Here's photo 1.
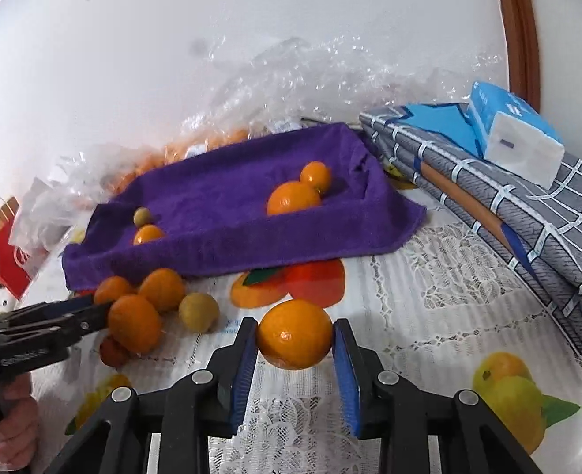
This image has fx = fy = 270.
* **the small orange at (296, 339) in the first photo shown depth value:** 3.8 inches
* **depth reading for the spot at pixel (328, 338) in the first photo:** 4.0 inches
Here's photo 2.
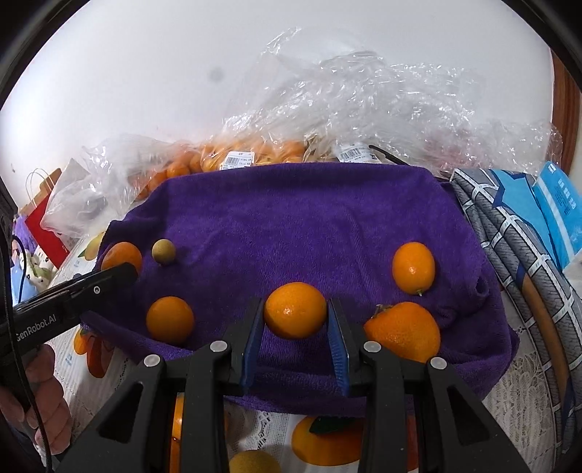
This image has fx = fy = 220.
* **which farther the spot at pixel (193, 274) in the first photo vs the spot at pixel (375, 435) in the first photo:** the spot at pixel (193, 274) in the first photo
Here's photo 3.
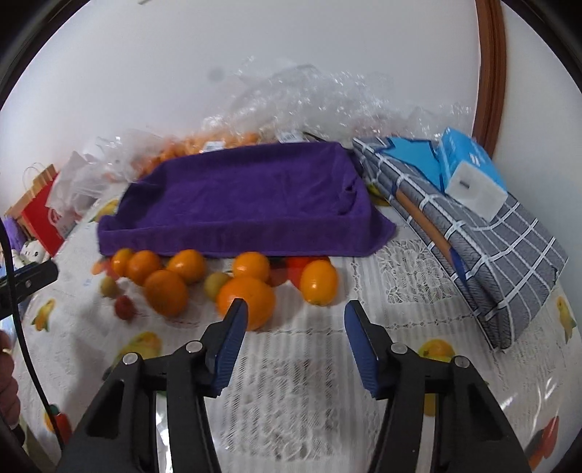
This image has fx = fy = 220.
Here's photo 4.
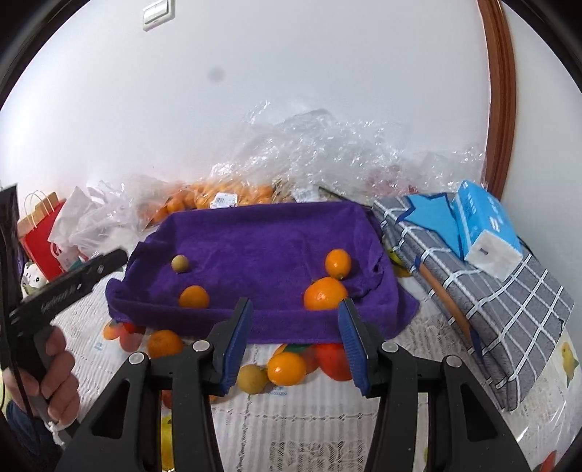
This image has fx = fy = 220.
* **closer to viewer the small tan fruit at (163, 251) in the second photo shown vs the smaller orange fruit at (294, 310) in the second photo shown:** the smaller orange fruit
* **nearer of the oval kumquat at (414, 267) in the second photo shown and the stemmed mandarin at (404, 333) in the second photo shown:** the stemmed mandarin
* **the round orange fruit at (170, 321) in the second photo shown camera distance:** 4.7 inches
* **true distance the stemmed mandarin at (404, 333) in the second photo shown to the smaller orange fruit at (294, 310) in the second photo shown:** 2.1 inches
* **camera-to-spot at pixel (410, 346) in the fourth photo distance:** 7.3 inches
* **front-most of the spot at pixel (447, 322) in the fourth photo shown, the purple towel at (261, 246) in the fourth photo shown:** the spot at pixel (447, 322) in the fourth photo shown
